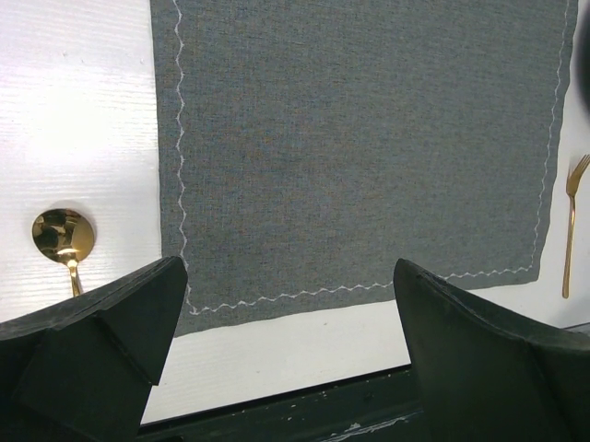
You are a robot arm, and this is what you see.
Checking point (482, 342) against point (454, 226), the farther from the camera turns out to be point (454, 226).
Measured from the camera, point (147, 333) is 117mm away.
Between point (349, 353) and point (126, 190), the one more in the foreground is point (126, 190).
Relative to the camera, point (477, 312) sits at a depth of 88mm.
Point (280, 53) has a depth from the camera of 316mm.
